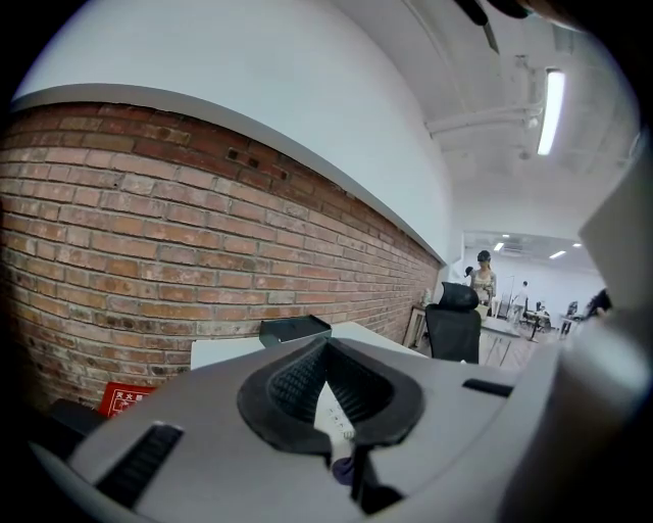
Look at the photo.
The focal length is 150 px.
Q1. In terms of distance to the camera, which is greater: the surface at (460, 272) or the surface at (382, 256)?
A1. the surface at (460, 272)

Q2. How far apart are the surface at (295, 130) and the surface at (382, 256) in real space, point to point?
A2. 890 millimetres

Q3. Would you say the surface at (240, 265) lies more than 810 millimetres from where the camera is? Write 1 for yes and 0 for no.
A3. 0

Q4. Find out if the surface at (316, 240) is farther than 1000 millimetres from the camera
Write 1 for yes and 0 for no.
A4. 0

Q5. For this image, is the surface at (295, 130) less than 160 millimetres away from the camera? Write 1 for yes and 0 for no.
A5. 0

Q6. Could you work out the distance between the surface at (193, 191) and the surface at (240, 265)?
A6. 278 millimetres

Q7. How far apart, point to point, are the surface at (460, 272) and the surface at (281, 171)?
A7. 4899 millimetres

